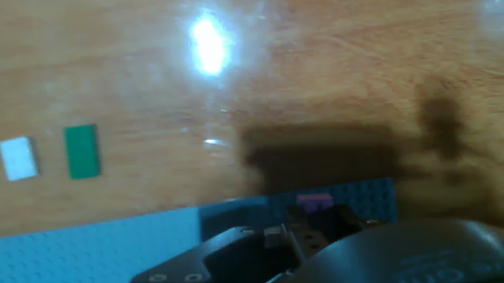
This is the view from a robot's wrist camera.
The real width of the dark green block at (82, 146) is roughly 2 cm.
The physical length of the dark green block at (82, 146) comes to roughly 3 cm.
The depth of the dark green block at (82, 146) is 26 cm.
